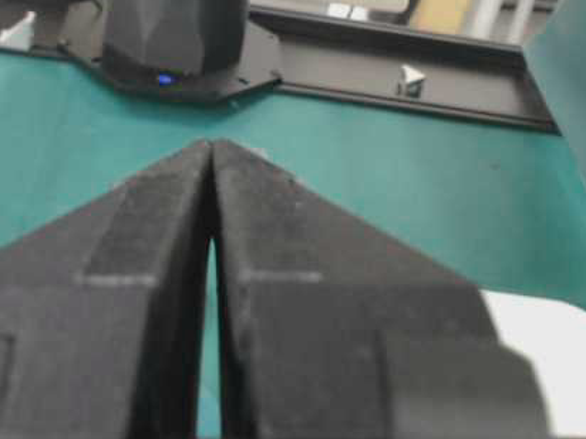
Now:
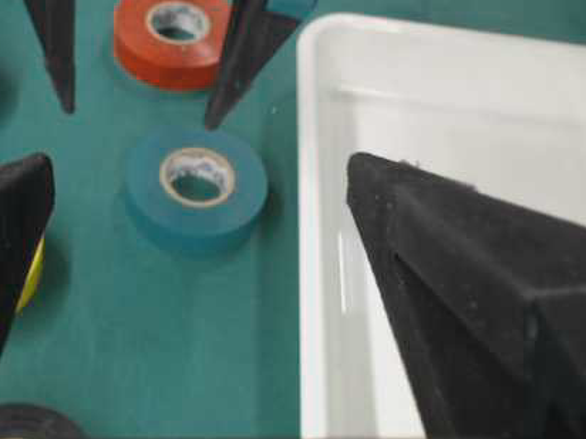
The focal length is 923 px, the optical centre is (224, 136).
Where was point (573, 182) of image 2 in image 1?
hidden
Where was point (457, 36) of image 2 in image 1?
hidden
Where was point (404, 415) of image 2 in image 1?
out of view
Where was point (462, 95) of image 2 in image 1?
hidden
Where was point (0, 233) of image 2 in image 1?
on the gripper
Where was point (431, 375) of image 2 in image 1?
on the gripper
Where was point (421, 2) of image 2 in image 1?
hidden
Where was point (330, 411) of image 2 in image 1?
out of view
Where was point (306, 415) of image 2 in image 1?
out of view
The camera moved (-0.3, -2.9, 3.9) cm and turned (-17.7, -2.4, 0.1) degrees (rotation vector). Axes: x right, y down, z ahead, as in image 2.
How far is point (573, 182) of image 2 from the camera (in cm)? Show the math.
Same point in image 1: hidden, so can't triangulate
Depth ≈ 49.8 cm
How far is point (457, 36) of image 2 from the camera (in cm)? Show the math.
Same point in image 1: hidden, so can't triangulate
Depth ≈ 50.0 cm
